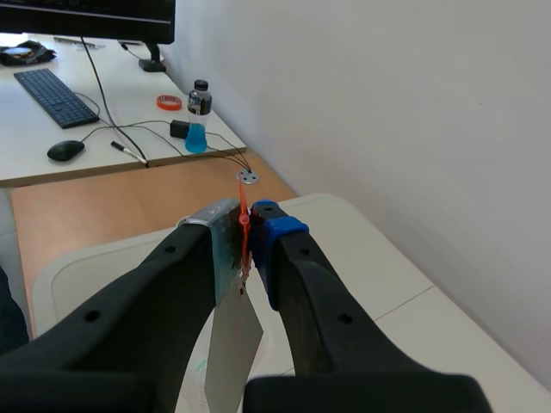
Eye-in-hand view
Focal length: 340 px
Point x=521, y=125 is 25 cm above the table.
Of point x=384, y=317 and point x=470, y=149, point x=470, y=149 is higher.
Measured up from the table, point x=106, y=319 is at 33 cm.
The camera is 39 cm above the table.
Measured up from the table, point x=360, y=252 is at 0 cm.
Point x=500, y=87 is 29 cm above the table.
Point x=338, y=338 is 34 cm above the table.
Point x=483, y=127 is 22 cm above the table.
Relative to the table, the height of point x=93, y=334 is 33 cm.
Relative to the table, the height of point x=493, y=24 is 36 cm.
